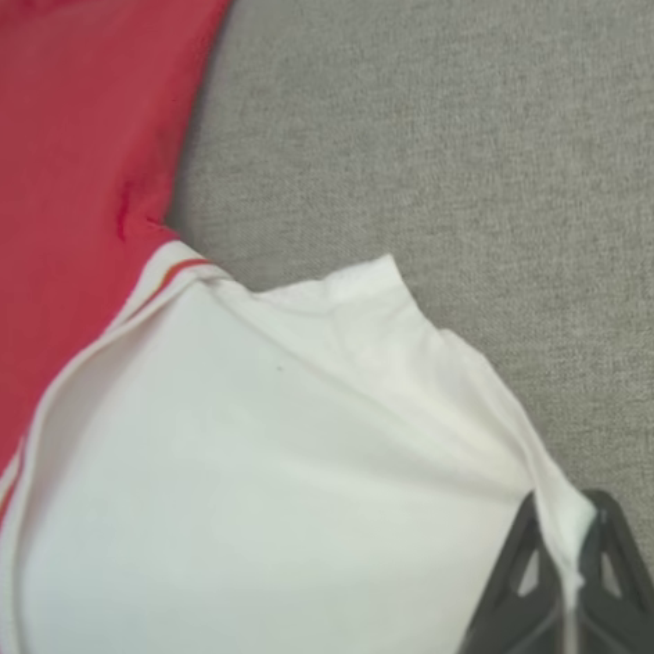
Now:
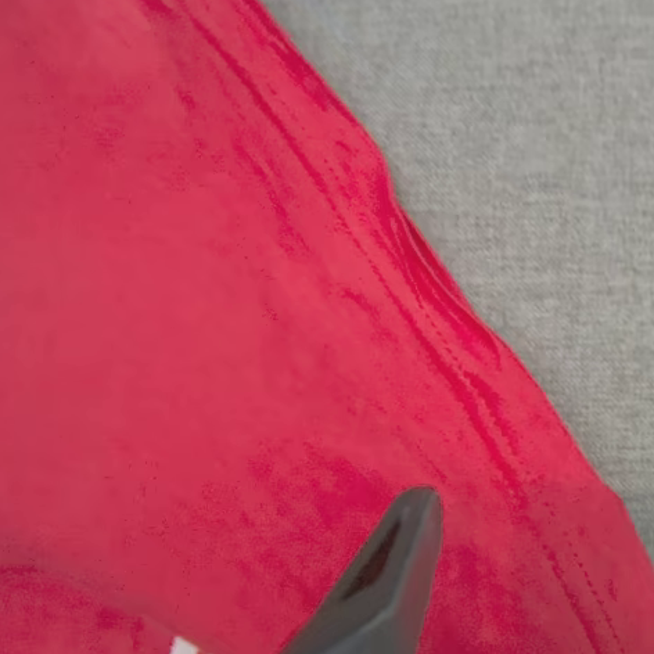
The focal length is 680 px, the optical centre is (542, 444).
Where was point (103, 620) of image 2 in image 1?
out of view
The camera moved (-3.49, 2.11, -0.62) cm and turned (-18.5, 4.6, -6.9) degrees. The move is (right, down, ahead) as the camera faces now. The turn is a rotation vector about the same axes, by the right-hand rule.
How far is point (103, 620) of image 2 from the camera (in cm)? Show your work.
Same point in image 1: out of view, so can't triangulate
Depth by eye: about 15.5 cm
